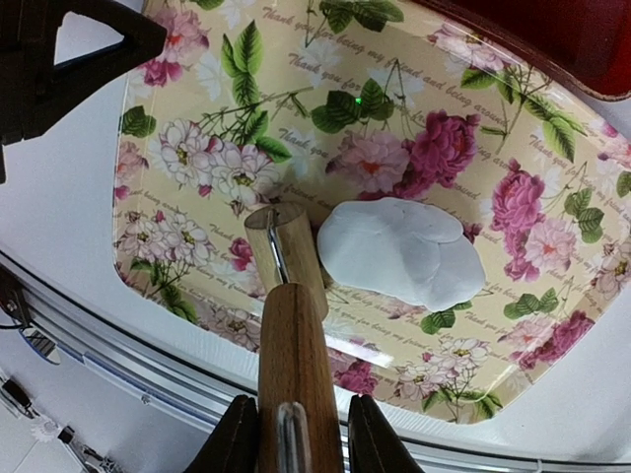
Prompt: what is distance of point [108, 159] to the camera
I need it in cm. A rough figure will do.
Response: 19

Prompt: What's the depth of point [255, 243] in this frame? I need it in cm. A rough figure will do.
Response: 15

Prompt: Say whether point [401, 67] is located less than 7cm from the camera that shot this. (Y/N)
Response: N

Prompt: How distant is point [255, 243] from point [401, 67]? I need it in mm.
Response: 101

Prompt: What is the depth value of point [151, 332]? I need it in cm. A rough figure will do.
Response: 26

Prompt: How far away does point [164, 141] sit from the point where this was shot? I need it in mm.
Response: 169

